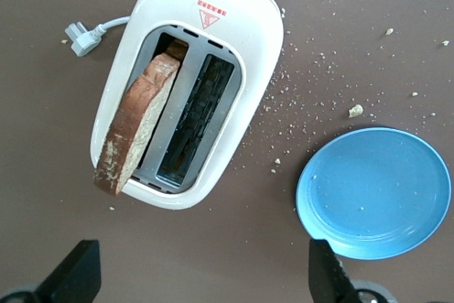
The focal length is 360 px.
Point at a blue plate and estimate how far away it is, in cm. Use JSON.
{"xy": [374, 190], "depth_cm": 48.2}
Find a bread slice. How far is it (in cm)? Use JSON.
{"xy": [143, 103], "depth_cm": 24.1}
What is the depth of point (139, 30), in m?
0.289
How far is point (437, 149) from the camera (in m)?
0.462
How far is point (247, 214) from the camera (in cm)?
51.9
